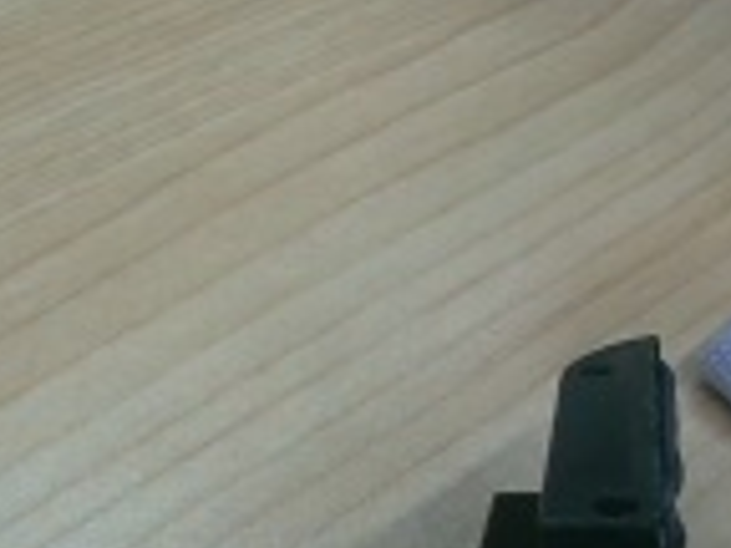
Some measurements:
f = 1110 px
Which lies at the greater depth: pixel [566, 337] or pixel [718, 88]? Pixel [718, 88].
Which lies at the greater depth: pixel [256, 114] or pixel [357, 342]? Pixel [256, 114].
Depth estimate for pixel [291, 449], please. ~13.2 centimetres.
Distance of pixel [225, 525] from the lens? ~12.7 centimetres.
